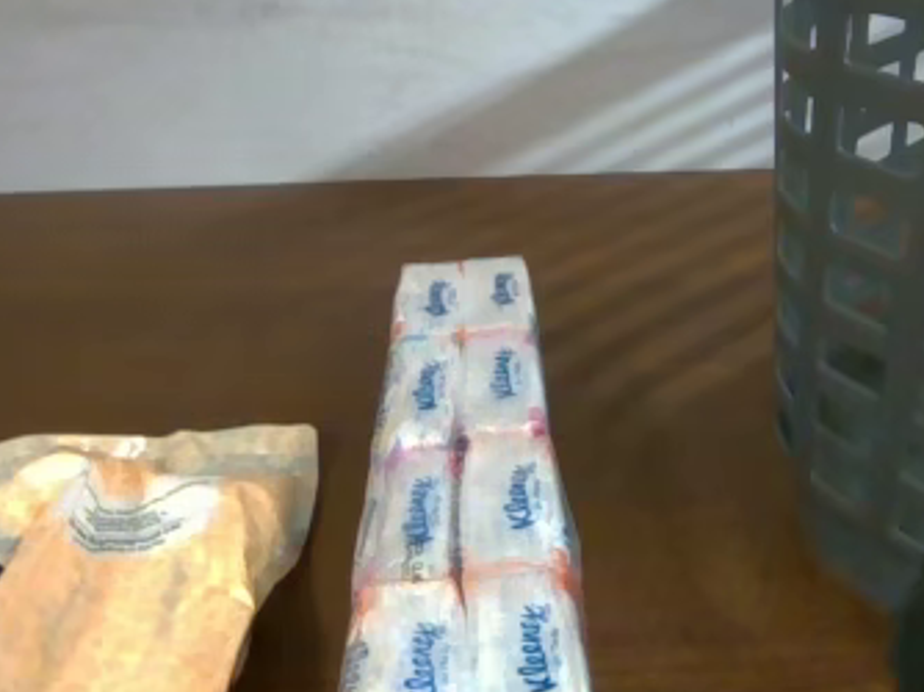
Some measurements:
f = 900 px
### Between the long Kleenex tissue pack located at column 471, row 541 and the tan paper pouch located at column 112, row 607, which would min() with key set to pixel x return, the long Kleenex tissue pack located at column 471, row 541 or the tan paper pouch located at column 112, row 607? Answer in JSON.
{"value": "the tan paper pouch"}

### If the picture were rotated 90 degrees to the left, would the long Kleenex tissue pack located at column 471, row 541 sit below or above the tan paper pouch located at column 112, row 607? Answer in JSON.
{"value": "above"}

